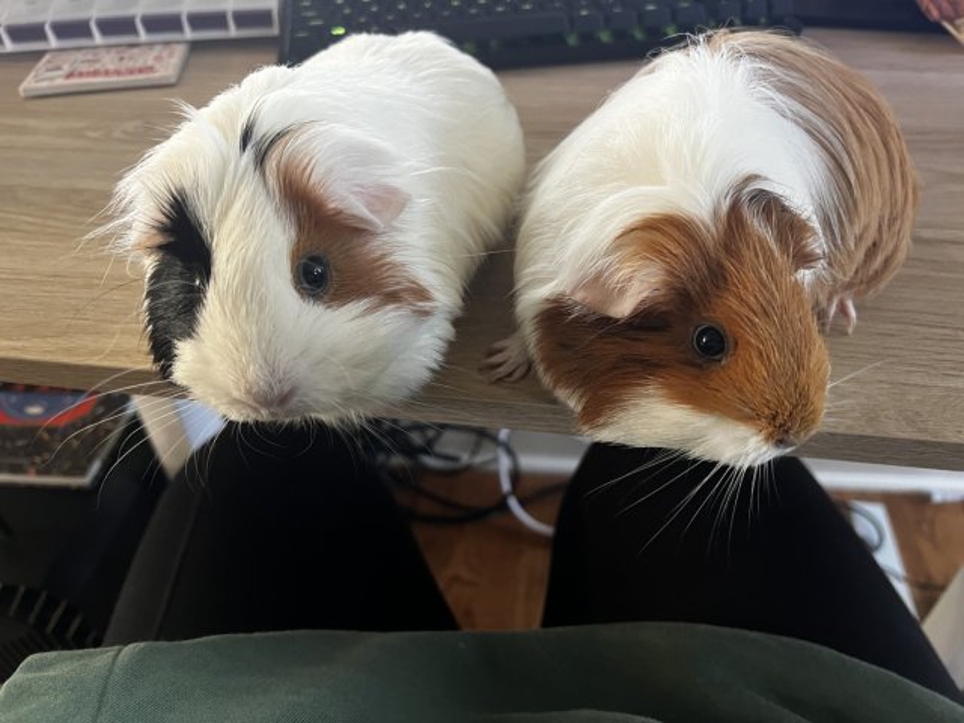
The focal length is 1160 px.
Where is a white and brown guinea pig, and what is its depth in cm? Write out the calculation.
Position in the image: (710, 246)
Endpoints: (586, 433), (833, 59)
Span in the image = √((833 − 586)² + (433 − 59)²) = 448 px
Physical span ≈ 18.0 cm
Depth = focal length × physical span ÷ span in the image = 1160 × 18.0 ÷ 448 = 46.6 cm
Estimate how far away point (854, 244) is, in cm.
49.5
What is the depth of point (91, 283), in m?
0.520
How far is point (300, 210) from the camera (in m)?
0.460
